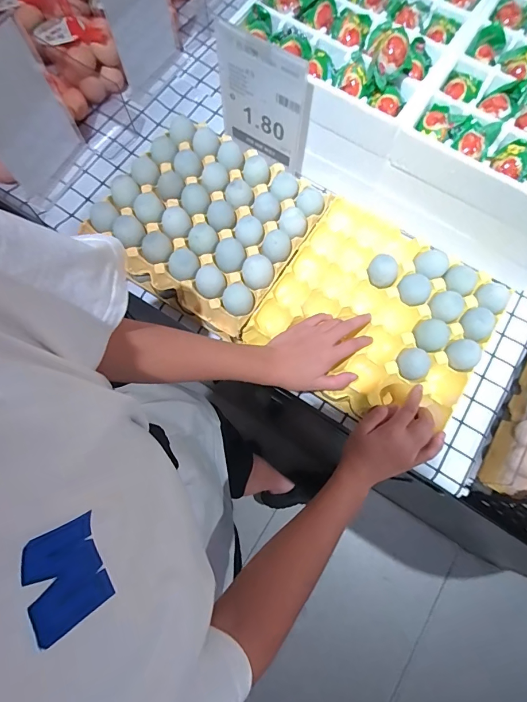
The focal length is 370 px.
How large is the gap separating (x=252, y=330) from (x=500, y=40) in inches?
22.40

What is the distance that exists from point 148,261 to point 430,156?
16.84 inches

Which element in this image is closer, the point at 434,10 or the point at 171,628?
the point at 171,628

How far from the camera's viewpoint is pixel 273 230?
21.46 inches

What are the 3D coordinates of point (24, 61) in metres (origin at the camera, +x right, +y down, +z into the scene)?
(-0.413, -0.501, 0.645)

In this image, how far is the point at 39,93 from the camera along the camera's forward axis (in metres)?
0.699

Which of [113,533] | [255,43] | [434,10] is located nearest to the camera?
[113,533]

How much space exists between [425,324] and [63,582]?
0.479 m

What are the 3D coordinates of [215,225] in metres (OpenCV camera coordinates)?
(-0.073, -0.191, 0.568)

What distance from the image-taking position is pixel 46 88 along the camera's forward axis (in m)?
0.685

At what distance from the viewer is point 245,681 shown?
0.310 metres

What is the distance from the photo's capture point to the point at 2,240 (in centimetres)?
24.0

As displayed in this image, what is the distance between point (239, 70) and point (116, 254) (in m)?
0.398

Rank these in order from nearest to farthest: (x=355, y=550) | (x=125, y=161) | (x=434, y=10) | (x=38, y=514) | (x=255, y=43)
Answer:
1. (x=38, y=514)
2. (x=255, y=43)
3. (x=434, y=10)
4. (x=125, y=161)
5. (x=355, y=550)

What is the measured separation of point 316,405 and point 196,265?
0.906 feet

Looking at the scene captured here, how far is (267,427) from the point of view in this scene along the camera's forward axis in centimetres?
131.5

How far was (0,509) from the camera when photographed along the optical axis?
17.3 cm

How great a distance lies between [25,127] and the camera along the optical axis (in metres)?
0.747

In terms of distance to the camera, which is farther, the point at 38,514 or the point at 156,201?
the point at 156,201

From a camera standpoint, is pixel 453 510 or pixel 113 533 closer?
pixel 113 533

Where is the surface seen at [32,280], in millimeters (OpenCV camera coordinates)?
(-166, -50, 267)

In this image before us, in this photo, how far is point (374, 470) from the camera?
0.469 m

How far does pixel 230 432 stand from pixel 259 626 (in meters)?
0.459
